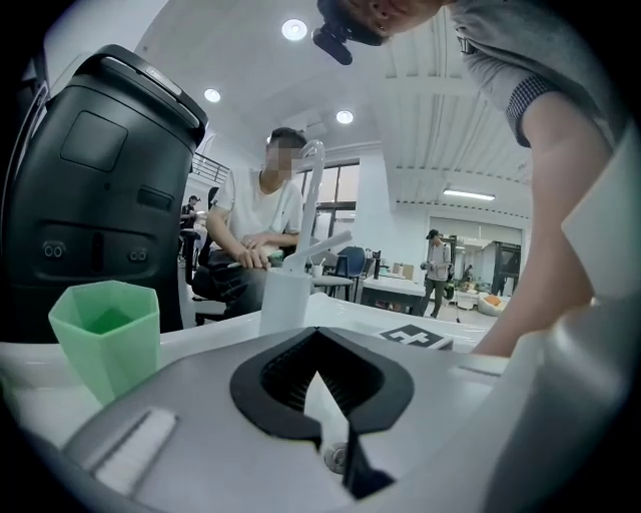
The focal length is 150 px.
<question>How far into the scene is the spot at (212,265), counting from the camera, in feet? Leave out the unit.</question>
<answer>1.7</answer>
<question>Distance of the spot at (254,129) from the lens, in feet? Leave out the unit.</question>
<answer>13.9</answer>
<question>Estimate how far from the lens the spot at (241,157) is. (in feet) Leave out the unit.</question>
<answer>16.6</answer>
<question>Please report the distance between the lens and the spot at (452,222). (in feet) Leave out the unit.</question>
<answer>12.1</answer>
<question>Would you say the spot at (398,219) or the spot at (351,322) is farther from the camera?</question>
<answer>spot at (398,219)</answer>
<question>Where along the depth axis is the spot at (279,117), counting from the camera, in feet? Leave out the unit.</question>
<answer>12.3</answer>
